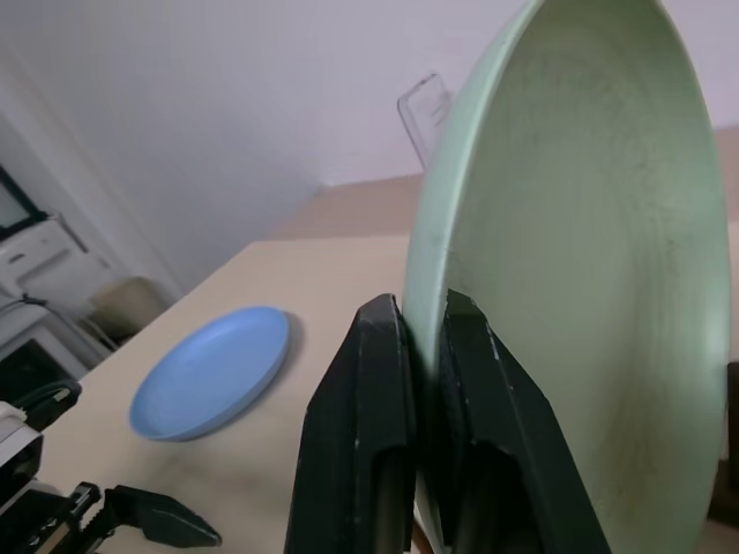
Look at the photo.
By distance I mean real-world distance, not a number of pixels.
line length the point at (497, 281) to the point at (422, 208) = 4.9 cm
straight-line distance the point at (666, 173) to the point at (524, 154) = 8.5 cm
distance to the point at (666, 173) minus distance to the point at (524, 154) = 4.6 cm
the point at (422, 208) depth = 7.9 cm
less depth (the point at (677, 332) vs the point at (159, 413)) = the point at (677, 332)
